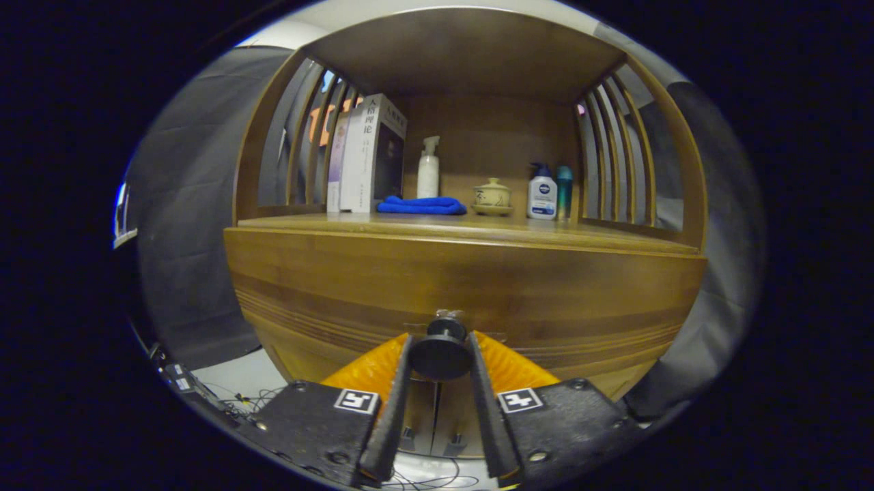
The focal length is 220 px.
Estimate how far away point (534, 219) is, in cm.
40.4
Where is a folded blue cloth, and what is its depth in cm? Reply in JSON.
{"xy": [423, 205], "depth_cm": 34.9}
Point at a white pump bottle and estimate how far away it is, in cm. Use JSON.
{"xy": [429, 168], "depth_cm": 42.6}
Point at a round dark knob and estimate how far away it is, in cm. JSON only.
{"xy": [441, 353], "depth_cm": 10.6}
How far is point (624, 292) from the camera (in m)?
0.126
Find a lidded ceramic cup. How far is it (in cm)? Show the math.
Location: (492, 196)
Endpoints: (474, 195), (510, 198)
Apparent span = sqrt((510 - 474)^2 + (198 - 195)^2) = 36 px
Real span: about 6.9 cm
Depth = focal length * real span / apparent span = 220 * 6.9 / 36 = 42.2 cm
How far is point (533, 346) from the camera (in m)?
0.142
